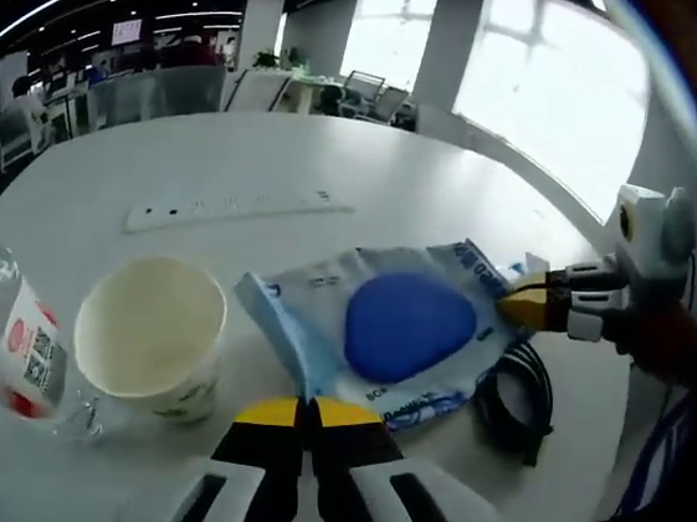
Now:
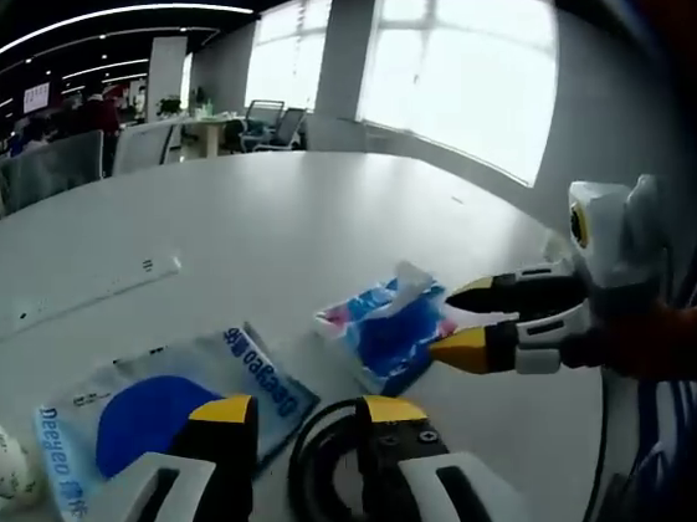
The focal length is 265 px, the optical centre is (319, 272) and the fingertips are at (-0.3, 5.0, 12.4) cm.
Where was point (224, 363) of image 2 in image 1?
[456, 272]
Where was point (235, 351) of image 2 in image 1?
[464, 263]
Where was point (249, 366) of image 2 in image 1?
[479, 276]
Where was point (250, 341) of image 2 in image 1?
[478, 255]
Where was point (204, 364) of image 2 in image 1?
[437, 272]
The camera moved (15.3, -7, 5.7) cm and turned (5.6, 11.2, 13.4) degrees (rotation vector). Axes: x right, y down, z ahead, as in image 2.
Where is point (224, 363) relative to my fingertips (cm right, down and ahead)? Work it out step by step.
In image 1: (456, 272)
Lens distortion: too large to triangulate
Estimated depth ≈ 19.5 cm
Right of the camera ≈ -7.7 cm
Down from the camera ≈ 7.3 cm
From the fingertips = (right, down, depth) − fingertips = (-7.7, 7.3, 19.5) − (-0.3, 5.0, 12.4) = (-7.4, 2.3, 7.1) cm
Between the fingers? no
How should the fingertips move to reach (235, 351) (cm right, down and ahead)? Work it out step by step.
In image 1: (464, 263)
Lens distortion: too large to triangulate
Estimated depth ≈ 20.2 cm
Right of the camera ≈ -6.9 cm
Down from the camera ≈ 6.4 cm
From the fingertips = (right, down, depth) − fingertips = (-6.9, 6.4, 20.2) − (-0.3, 5.0, 12.4) = (-6.6, 1.4, 7.8) cm
Between the fingers? no
